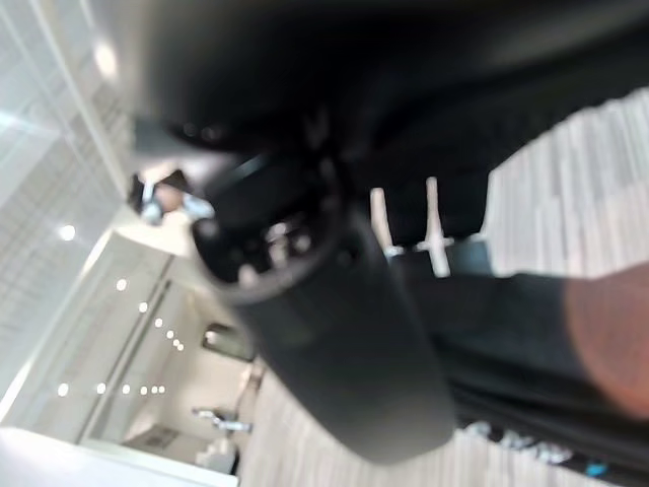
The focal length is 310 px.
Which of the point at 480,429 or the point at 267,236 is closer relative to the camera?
the point at 267,236

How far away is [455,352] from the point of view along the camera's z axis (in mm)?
102

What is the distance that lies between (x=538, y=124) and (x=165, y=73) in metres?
0.073

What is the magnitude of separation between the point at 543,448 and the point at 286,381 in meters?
0.088

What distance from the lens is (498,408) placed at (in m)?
0.100

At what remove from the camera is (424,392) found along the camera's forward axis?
9.6 centimetres

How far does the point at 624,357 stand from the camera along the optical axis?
3.23 inches

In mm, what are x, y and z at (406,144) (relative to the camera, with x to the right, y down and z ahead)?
(18, -25, 68)

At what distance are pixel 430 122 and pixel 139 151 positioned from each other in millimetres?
62

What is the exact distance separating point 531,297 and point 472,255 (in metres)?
0.029

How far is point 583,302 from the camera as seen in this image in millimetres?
92

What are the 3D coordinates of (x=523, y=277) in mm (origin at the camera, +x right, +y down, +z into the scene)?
(69, 8, 106)

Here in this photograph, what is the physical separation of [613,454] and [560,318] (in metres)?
0.043

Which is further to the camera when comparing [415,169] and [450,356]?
[450,356]

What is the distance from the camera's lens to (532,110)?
2.44 inches

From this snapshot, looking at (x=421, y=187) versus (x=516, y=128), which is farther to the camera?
(x=421, y=187)

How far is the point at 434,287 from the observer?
0.390 feet

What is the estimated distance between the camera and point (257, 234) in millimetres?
73

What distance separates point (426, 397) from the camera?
0.097 meters

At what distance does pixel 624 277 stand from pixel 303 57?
109 millimetres

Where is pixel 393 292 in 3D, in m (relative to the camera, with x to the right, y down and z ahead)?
(0.019, 0.010, 0.084)
